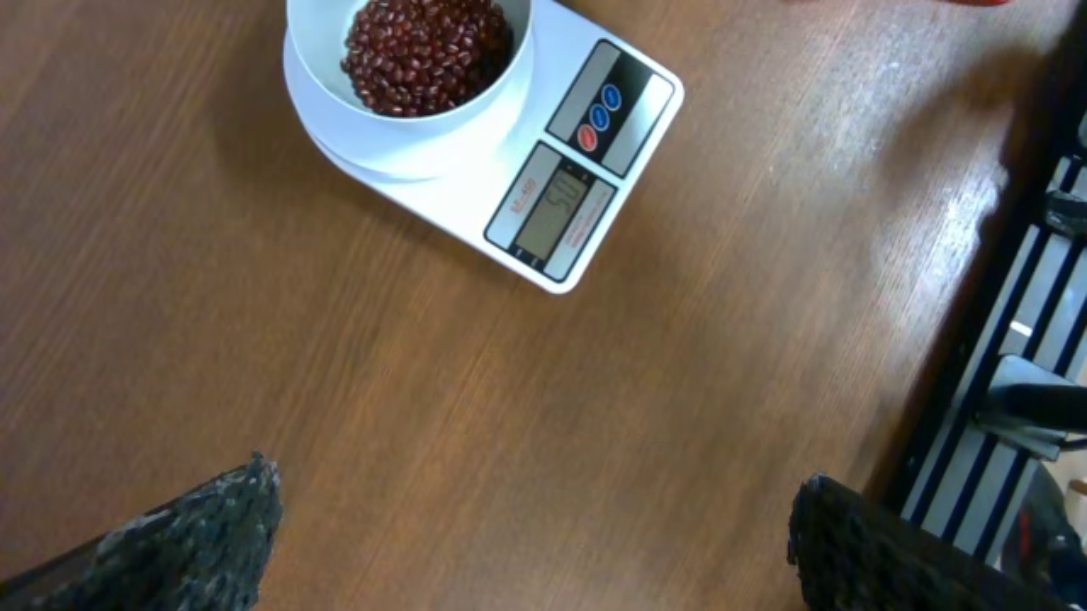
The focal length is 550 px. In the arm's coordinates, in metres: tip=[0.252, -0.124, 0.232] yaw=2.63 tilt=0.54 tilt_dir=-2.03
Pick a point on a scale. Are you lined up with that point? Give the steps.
Scale: pixel (549, 155)
Spot straight below the gripper: (553, 397)
Offset right in the picture ≈ -0.003 m
Offset up in the picture ≈ 0.143 m
Picture right, in the arm's axes = (cos(yaw), sin(yaw)) = (cos(2.63), sin(2.63)) = (-0.872, 0.490)
Picture up, in the arm's axes = (-sin(yaw), cos(yaw)) = (-0.490, -0.872)
Move = offset right * picture right + offset up * picture up = -0.003 * (-0.872, 0.490) + 0.143 * (-0.490, -0.872) = (-0.067, -0.126) m
New position = tip + move = (0.252, -0.124) + (-0.067, -0.126) = (0.185, -0.250) m
Distance to move = sqrt((-0.067)^2 + (-0.126)^2) = 0.143 m
Lined up (within 0.02 m)? 0.143 >= 0.02, so no
